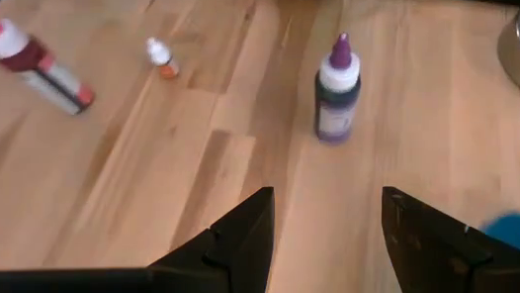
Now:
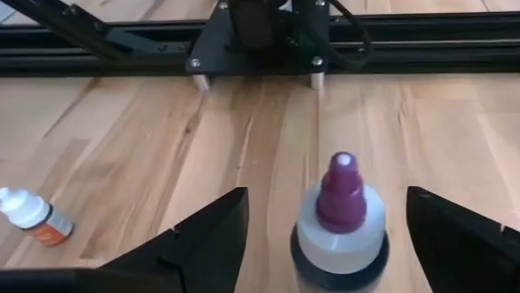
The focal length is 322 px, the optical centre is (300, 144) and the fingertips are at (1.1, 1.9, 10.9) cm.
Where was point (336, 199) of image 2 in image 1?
[338, 53]
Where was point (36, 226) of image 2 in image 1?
[163, 64]
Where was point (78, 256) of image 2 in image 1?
[185, 87]
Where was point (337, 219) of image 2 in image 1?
[337, 61]
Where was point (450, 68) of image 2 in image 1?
out of view
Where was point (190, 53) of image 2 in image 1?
out of view
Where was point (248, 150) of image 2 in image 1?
[289, 37]
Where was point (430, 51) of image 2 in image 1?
out of view
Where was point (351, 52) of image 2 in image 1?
out of view
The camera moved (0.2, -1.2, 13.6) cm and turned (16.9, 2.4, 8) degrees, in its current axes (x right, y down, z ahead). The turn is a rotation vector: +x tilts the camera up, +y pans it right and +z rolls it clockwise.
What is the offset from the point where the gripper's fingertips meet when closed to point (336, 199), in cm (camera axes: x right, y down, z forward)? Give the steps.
Match in image 1: (338, 53)
Lens distortion: small
With the camera's turn undone = (338, 53) rotated by (-16.9, -2.4, -8) degrees = (317, 147)
Shift in y = 147 - 199 = -52 px
Pixels from centre = 147 - 144 = 3 px
Depth = (focal length * move down - pixels from centre * move ahead) / shift = (322 * (-1.2) - 3 * 13.6) / (-52) = (-386.4 - 40.8) / (-52) = -427.2 / (-52) = 8.2 cm
Right of the camera = (x - centre x) * depth / focal length = (336 - 300) * 8.2 / 322 = 0.9 cm
Down from the camera = (y - centre y) * depth / focal length = (199 - 144) * 8.2 / 322 = 1.4 cm
From the fingertips = (right, down, depth) - fingertips = (0.9, 1.4, 8.2) - (1.1, 1.9, 10.9) = (-0.2, -0.5, -2.7) cm
Between the fingers? maybe
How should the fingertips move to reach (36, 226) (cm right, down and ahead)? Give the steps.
Match in image 1: (163, 64)
Lens distortion: small
With the camera's turn undone = (163, 64) rotated by (-16.9, -2.4, -8) degrees = (146, 180)
Shift in x = 146 - 36 = 110 px
Pixels from centre = 146 - 300 = -154 px
Depth = (focal length * move right - pixels from centre * move ahead) / shift = (322 * 0.2 - (-154) * 13.6) / 110 = (64.4 - (-2094.4)) / 110 = 2158.8 / 110 = 19.6 cm
Right of the camera: about -16.4 cm
Down from the camera: about 5.0 cm
From the fingertips = (right, down, depth) - fingertips = (-16.4, 5.0, 19.6) - (1.1, 1.9, 10.9) = (-17.5, 3.1, 8.7) cm
Between the fingers? no
